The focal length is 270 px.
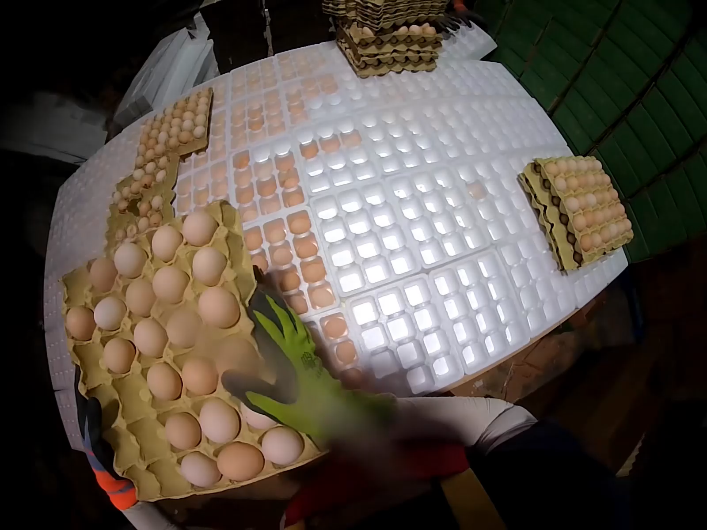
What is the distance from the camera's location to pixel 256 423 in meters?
0.207

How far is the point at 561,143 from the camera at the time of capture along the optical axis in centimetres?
67.3

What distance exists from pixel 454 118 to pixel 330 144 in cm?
38.1

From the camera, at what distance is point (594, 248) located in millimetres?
439

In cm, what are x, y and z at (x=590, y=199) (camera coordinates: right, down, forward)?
(58.1, -16.4, 46.3)

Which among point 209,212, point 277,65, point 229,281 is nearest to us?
point 229,281

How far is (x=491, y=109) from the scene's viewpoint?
27.66 inches

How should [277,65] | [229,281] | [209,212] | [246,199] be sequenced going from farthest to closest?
[277,65] > [246,199] > [209,212] > [229,281]

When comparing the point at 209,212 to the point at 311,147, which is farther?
the point at 311,147

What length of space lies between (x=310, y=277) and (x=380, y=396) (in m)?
0.377

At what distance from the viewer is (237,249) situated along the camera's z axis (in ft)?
0.937

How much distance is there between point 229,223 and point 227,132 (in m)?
0.549

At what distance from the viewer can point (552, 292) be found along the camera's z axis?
0.541m

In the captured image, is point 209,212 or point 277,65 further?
point 277,65

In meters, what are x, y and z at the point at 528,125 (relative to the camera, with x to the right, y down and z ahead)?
(0.582, -0.475, 0.686)

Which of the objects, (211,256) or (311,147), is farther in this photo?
(311,147)

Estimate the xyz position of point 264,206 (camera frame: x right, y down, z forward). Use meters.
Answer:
(-0.216, -0.140, 0.620)

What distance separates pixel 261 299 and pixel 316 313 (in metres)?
0.267

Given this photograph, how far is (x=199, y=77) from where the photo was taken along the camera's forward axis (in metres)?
1.661

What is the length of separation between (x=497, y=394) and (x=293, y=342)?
1410mm

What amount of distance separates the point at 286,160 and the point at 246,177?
10.9 cm

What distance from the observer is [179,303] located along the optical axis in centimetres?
24.7

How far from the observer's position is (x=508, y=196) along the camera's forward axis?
0.614 metres
